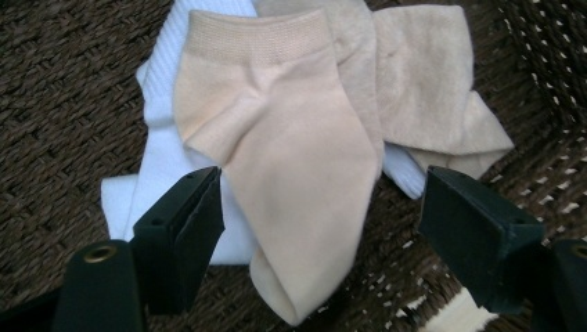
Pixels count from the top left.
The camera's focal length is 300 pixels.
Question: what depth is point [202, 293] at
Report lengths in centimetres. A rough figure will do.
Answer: I'd estimate 17 cm.

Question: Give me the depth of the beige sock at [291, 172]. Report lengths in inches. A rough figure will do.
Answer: The depth is 6 in.

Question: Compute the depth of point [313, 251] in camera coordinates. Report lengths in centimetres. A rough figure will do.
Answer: It's roughly 14 cm from the lens.

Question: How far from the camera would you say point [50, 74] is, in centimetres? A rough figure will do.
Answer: About 16 cm from the camera.

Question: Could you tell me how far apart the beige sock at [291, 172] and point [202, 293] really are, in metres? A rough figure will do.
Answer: Around 0.09 m, point to point.

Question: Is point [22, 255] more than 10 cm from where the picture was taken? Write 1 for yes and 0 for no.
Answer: 1

